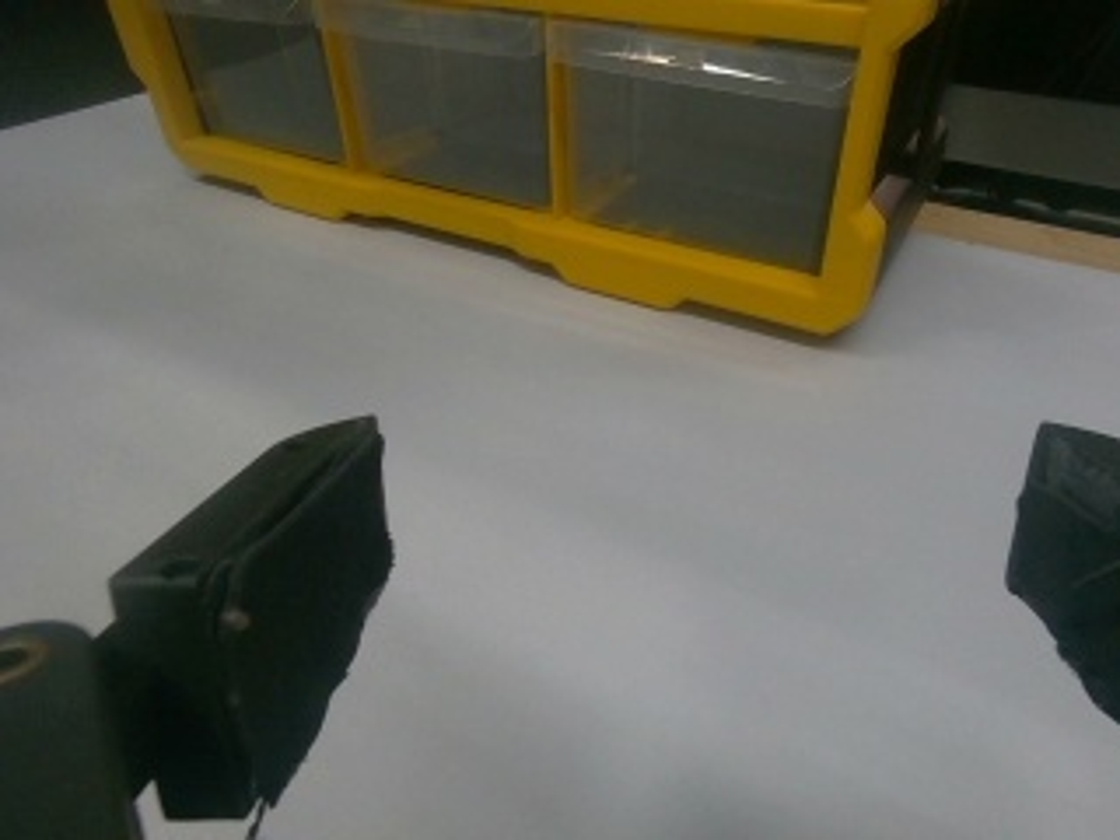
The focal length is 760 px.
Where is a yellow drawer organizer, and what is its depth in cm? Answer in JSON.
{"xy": [687, 148], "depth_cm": 28.9}
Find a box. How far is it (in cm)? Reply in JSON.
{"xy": [446, 61], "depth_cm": 31.9}
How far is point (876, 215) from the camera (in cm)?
26.5
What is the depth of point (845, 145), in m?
0.251
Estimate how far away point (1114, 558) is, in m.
0.075
